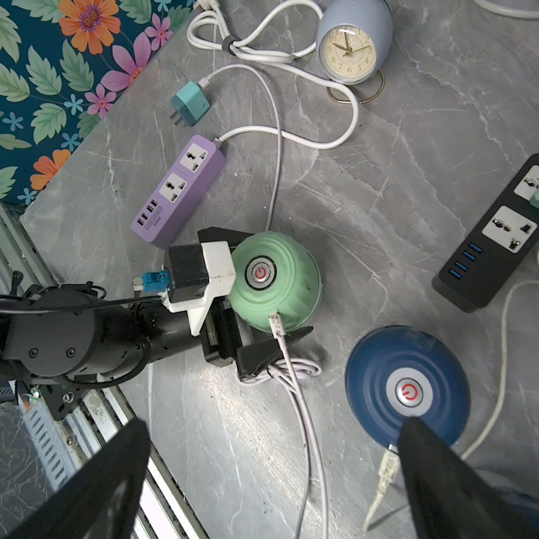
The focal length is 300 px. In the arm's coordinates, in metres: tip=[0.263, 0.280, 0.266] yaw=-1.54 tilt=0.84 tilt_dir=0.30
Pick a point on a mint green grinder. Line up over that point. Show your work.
Mint green grinder: at (279, 283)
Going straight down, the gripper lands at: (334, 394)
Offset right in the image ≈ -0.033 m
Offset up in the image ≈ 0.089 m
Image right, in the arm's axes = (cos(yaw), sin(yaw)) = (cos(-1.54), sin(-1.54)) = (0.031, -1.000)
Image up, in the arm's axes = (-sin(yaw), cos(yaw)) = (1.000, 0.031)
Move = offset right × image right + offset up × image up = -0.033 × (0.031, -1.000) + 0.089 × (1.000, 0.031) = (0.088, 0.036) m
Goal = tip + move = (0.263, 0.280) + (0.088, 0.036) = (0.351, 0.316) m
Length of the move = √(0.088² + 0.036²) = 0.095 m
Lined up to begin with (within 0.02 m)? 0.095 ≥ 0.02, so no
